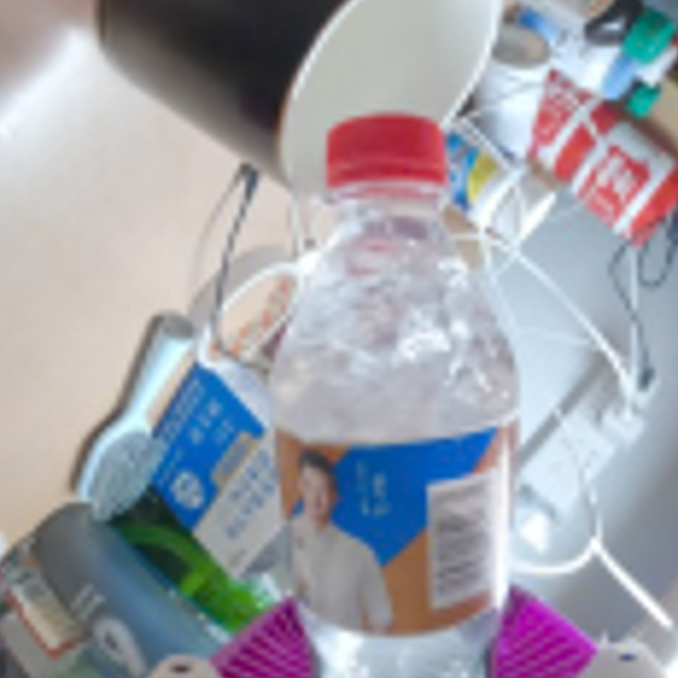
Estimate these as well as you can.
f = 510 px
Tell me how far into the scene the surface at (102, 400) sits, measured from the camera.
Approximately 31 centimeters.
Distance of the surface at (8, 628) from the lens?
Approximately 30 centimeters.
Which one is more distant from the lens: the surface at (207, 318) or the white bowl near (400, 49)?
The surface at (207, 318).
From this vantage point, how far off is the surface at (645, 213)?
Approximately 41 centimeters.
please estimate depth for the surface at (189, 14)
Approximately 11 centimeters.
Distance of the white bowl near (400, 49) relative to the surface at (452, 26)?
Approximately 2 centimeters.
